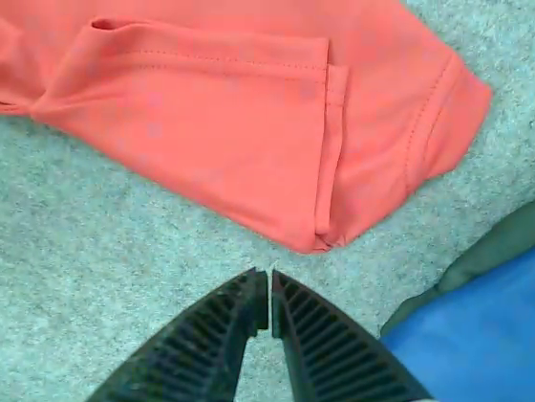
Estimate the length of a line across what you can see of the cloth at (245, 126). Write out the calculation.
Physical size ≈ 19.2 cm
Edges: (53, 126), (479, 126)
Apparent size = 479 − 53 = 426 px
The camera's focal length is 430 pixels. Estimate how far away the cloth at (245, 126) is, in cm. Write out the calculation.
Distance = focal length × physical size ÷ apparent size = 430 × 19.2 ÷ 426 = 19.4 cm
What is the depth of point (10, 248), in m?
0.229
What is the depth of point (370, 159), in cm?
20.4
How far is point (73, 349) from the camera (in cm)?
25.3
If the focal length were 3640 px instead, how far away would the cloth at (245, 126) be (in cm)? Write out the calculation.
Distance = focal length × physical size ÷ apparent size = 3640 × 19.2 ÷ 426 = 164.1 cm
